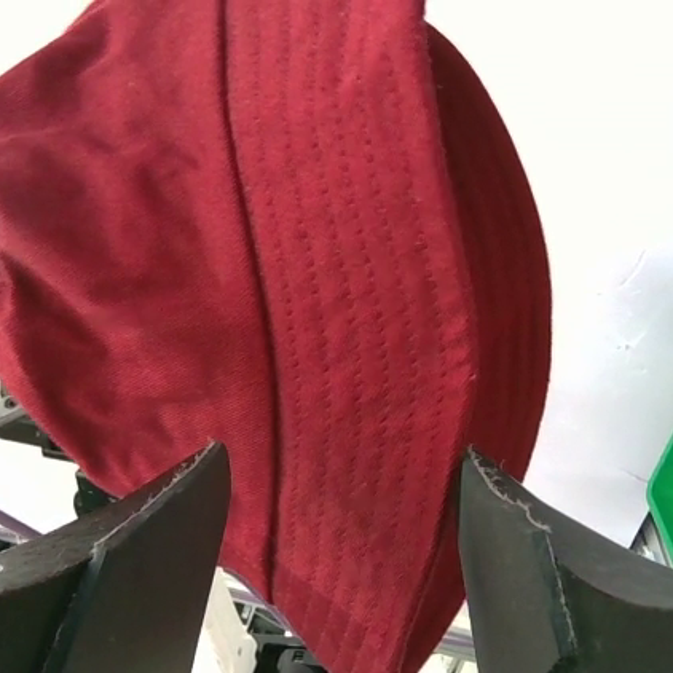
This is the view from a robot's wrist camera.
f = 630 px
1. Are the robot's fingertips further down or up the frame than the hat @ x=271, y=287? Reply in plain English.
In the frame, the robot's fingertips appear further down.
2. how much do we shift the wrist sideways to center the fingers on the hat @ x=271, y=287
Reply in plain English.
Just about 1.6 cm to the left.
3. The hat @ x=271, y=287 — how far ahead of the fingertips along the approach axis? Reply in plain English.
Looks like 3.1 cm.
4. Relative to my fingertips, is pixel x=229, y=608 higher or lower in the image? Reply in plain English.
In the image, pixel x=229, y=608 appears lower than the fingertips.
